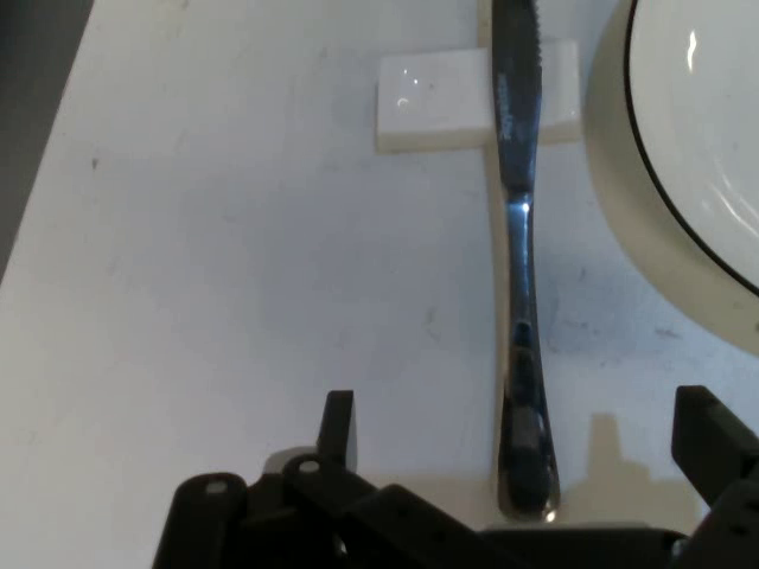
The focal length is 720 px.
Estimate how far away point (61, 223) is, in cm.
31.2
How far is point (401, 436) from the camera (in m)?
0.266
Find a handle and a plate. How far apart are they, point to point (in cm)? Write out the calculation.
Handle: at (528, 473), depth ≈ 24.0 cm
Plate: at (691, 77), depth ≈ 25.4 cm
Offset in the image plane ≈ 14.8 cm
Depth offset = 25.4 - 24.0 = 1.4 cm
Total distance = sqrt(offset in the image plane^2 + depth offset^2) = sqrt(14.8^2 + 1.4^2) = 14.9 cm
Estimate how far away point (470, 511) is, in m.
0.257
